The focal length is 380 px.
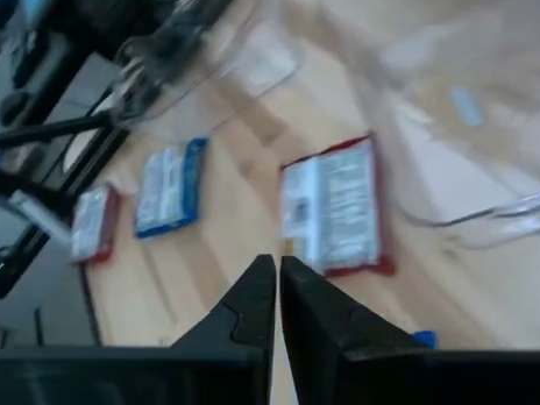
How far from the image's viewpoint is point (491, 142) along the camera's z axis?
1.048 feet

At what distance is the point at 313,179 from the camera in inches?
14.36

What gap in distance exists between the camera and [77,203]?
0.704 meters

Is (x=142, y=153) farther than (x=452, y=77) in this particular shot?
Yes

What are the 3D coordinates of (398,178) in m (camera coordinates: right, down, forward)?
(0.117, -0.022, 0.355)

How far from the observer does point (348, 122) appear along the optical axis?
0.408 meters

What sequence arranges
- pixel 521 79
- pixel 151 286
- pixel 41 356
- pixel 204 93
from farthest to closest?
pixel 204 93 → pixel 151 286 → pixel 521 79 → pixel 41 356

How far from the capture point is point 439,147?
1.126 feet

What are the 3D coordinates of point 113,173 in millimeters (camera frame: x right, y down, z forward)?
(-284, -52, 664)

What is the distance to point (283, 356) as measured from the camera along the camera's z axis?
35.8 centimetres

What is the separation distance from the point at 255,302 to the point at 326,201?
27.8 centimetres

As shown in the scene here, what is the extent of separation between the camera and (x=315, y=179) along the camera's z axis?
1.191 feet

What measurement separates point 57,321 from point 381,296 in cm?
55.2

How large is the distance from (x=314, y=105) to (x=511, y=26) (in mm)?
191

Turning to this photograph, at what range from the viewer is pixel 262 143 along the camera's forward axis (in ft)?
1.544

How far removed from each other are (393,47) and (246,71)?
0.688 feet

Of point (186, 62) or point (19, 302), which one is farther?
point (19, 302)

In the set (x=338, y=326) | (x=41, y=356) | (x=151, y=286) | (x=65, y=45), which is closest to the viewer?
(x=41, y=356)

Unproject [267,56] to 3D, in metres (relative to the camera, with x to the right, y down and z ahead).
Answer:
(-0.005, -0.200, 0.521)

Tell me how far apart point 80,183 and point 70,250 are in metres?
0.148

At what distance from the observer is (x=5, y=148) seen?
22.71 inches

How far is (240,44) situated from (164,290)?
373mm

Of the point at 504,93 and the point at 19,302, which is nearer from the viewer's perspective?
the point at 504,93
